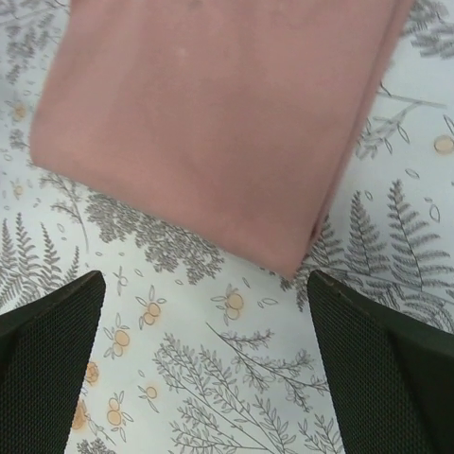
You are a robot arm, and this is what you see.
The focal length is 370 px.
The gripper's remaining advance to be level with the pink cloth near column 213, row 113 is 124 millimetres.
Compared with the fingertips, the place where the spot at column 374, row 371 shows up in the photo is lower.
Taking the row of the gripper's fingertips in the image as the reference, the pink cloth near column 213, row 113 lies above it.
